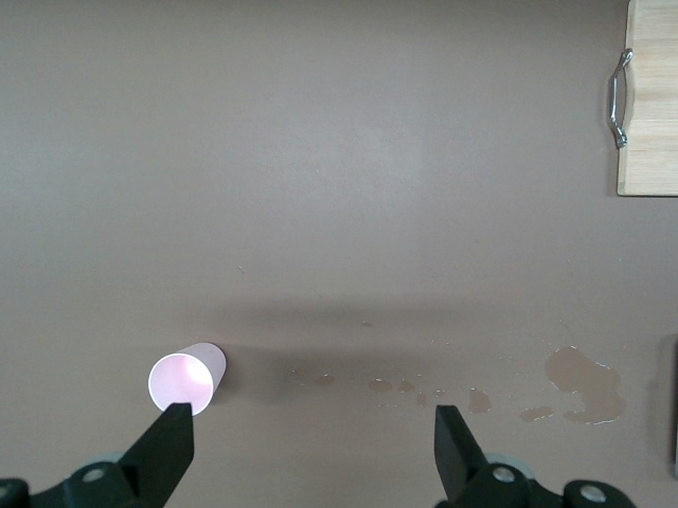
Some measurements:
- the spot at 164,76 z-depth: 52.3 cm
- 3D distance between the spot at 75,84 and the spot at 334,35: 34.0 cm
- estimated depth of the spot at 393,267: 53.8 cm
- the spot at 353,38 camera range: 51.3 cm
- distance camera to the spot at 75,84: 52.6 cm
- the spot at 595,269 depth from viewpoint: 53.2 cm
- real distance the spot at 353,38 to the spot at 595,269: 43.1 cm
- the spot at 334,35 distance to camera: 51.3 cm
